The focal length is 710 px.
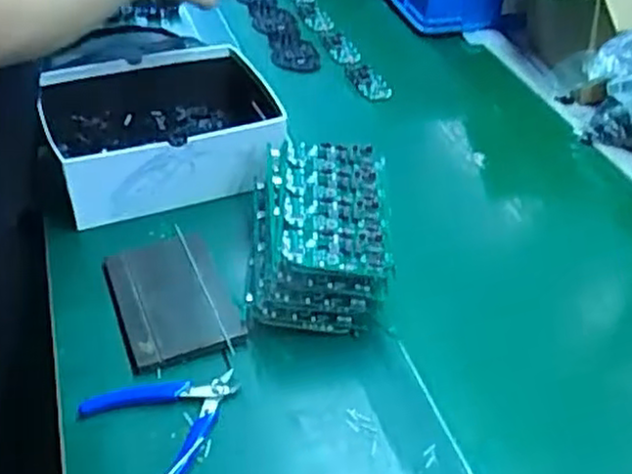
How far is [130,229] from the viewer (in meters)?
0.75

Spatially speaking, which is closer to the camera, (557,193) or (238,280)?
(238,280)

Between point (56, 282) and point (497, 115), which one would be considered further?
point (497, 115)

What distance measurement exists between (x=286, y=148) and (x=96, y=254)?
22.0 cm

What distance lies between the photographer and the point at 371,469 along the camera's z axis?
55.7cm

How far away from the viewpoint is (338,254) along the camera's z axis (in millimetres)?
619

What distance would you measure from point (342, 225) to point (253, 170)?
0.18m

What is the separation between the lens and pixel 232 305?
2.181 ft

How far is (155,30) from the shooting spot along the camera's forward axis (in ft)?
3.30

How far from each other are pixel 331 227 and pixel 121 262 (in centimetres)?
20.8

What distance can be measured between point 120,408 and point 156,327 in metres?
0.09

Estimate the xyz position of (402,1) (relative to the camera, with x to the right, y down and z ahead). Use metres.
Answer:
(0.148, -0.403, 1.221)

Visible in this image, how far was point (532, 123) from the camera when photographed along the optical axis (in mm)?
1062

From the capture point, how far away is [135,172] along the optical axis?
72.0 cm

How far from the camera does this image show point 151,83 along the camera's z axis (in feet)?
2.86

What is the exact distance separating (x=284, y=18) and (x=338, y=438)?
81.5 cm

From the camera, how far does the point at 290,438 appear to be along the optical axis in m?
0.57

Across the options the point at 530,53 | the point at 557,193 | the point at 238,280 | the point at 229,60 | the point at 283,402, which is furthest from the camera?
the point at 530,53

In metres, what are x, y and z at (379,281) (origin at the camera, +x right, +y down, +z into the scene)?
(0.055, 0.040, 0.626)

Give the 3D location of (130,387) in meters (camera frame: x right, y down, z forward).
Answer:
(-0.153, 0.124, 0.589)

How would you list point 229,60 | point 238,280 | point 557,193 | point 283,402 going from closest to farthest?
1. point 283,402
2. point 238,280
3. point 229,60
4. point 557,193

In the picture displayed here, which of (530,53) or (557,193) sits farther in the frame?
(530,53)

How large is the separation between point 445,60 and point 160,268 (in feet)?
2.35
